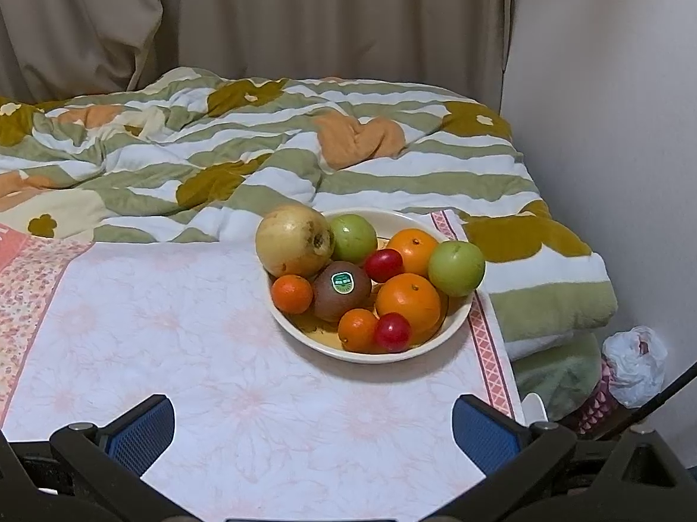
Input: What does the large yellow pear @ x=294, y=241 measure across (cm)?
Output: 7.0cm
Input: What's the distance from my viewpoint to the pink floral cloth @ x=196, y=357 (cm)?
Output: The camera is 39.5cm from the pink floral cloth @ x=196, y=357.
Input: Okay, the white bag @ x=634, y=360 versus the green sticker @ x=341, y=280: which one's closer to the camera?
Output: Going with the green sticker.
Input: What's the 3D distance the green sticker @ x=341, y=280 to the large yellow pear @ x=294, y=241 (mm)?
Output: Straight line: 54mm.
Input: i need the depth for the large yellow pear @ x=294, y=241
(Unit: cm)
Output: Around 38.1cm.
